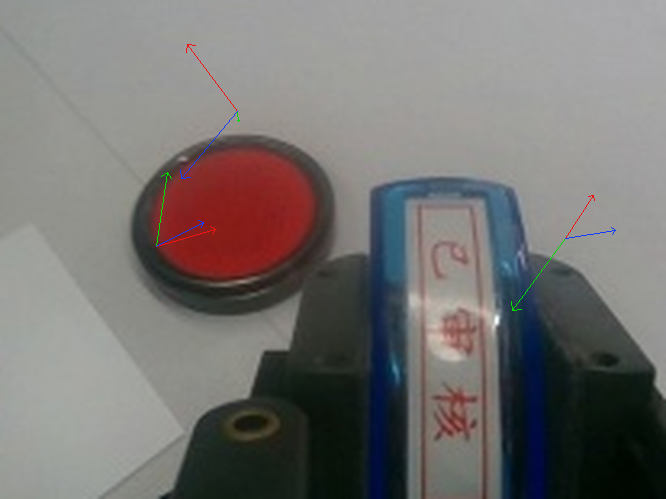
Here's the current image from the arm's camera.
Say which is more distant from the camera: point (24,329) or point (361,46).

I'd go with point (361,46).

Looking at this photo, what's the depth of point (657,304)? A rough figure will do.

I'd estimate 22 centimeters.

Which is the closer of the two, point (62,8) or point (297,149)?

Should be point (297,149).

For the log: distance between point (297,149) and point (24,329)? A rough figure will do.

That's roughly 11 centimeters.

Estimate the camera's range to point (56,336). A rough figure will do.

I'd say 23 centimeters.

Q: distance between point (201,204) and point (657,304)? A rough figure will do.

Around 16 centimeters, point to point.

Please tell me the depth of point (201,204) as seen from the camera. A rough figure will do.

24 centimeters.

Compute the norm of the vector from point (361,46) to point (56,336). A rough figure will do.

Looks like 17 centimeters.

